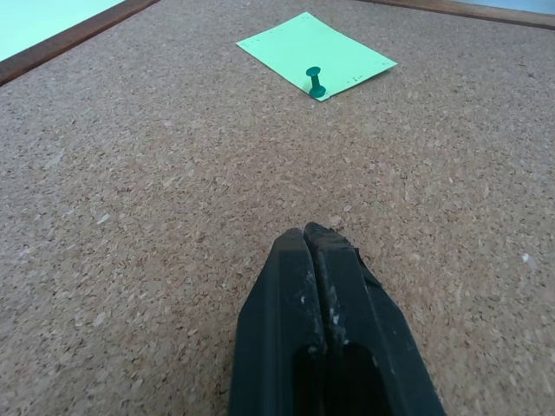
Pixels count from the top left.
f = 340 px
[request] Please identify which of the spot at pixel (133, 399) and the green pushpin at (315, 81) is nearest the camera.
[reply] The spot at pixel (133, 399).
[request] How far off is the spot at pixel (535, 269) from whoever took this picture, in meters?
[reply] 0.100 m.
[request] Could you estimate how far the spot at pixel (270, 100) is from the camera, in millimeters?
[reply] 158 mm.
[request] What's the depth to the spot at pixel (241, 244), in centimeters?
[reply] 10.7 cm.
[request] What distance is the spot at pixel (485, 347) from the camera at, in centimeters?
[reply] 8.6 cm.
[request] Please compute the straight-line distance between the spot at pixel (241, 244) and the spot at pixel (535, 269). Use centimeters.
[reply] 8.9 cm.
